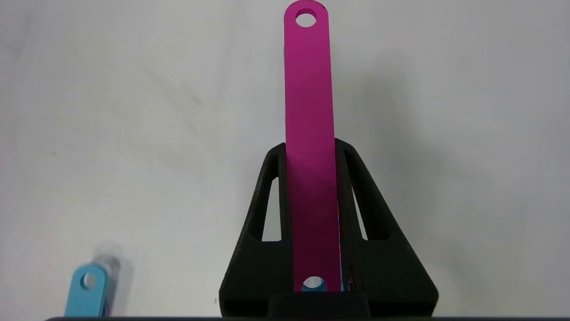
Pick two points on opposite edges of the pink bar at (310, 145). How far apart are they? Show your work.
True size ≈ 2.0 cm
Opposite edges: (285, 147), (334, 145)
Apparent size = √((334 - 285)² + (147 - 145)²) = 49 px
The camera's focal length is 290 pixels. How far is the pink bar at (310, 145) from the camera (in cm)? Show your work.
Distance from the camera = focal length × true size / apparent size = 290 × 2.0 / 49 = 11.8 cm
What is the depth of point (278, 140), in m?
0.193
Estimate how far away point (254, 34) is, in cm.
20.5
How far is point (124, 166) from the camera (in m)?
0.193
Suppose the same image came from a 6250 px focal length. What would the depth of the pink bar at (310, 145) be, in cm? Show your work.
Distance from the camera = focal length × true size / apparent size = 6250 × 2.0 / 49 = 255.1 cm
